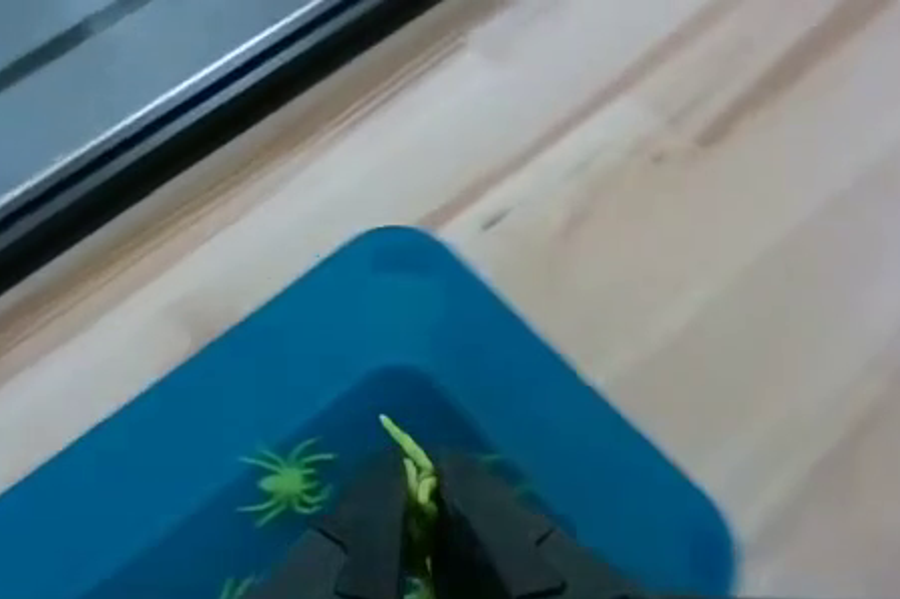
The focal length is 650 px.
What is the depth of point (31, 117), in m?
1.50
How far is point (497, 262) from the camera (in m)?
0.25
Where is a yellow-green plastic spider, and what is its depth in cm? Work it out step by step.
Position in the image: (296, 493)
Edge pixels: (281, 457), (294, 511)
Size in pixels = sqrt((294 - 281)^2 + (511 - 457)^2) = 56 px
Physical size ≈ 1.9 cm
Distance = focal length * physical size / size in pixels = 650 * 1.9 / 56 = 22.1 cm
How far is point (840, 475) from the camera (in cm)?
21.0
